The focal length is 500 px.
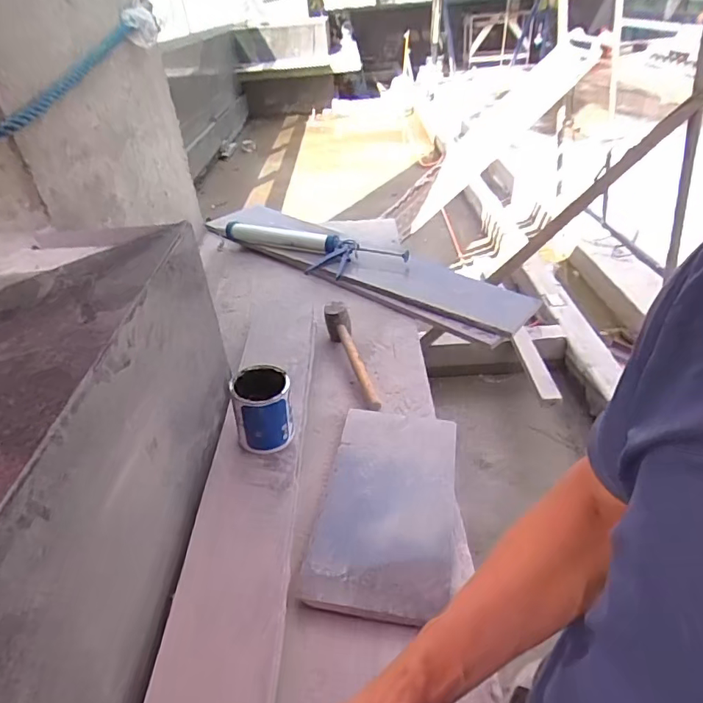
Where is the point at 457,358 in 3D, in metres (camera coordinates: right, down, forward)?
(0.510, 0.034, 2.417)

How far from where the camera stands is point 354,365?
1.20 m

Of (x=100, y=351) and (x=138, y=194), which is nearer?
(x=100, y=351)

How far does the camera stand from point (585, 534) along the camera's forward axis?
1.312 feet

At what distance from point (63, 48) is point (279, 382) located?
890mm

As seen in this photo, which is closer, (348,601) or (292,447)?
(348,601)

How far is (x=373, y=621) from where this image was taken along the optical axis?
2.375 ft

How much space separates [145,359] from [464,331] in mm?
855

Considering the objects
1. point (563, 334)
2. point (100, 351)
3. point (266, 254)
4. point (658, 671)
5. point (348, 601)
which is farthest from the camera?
point (563, 334)

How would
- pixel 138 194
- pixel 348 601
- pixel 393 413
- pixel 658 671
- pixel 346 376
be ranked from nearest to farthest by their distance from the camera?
1. pixel 658 671
2. pixel 348 601
3. pixel 393 413
4. pixel 346 376
5. pixel 138 194

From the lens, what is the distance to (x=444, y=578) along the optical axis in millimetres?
755

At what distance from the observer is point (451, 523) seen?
848 millimetres

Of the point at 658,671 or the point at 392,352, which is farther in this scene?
the point at 392,352

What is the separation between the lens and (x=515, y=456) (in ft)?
6.67

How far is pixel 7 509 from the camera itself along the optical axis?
41.1 cm

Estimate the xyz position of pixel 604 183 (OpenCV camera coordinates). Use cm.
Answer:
(90.3, -60.1, 178.9)

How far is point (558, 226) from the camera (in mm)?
1925

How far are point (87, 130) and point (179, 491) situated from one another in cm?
91.6

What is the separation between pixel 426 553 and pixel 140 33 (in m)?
1.60

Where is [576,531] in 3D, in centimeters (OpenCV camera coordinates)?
(18.1, 14.4, 40.2)

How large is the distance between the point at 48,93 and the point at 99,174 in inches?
9.64

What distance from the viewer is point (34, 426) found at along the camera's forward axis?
0.48 metres

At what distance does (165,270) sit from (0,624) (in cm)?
50.5
